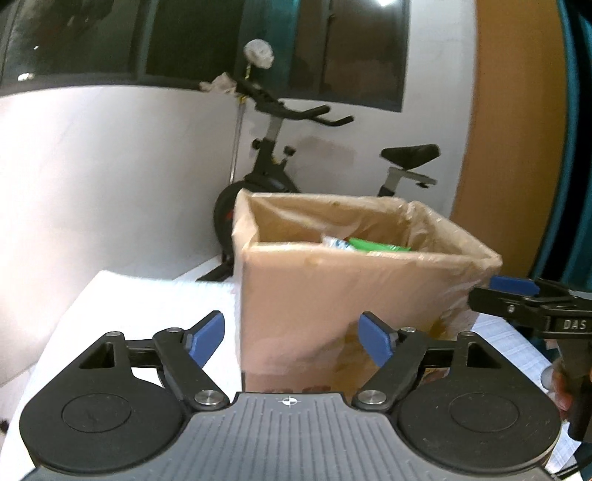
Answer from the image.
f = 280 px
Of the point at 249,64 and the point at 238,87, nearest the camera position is the point at 238,87.
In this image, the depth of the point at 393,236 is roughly 0.43 meters.
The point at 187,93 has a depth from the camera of 1.15 meters.
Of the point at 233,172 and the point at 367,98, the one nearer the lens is the point at 367,98.
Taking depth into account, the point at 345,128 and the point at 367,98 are 0.23 meters apart.
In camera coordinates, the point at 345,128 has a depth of 1.30 meters.
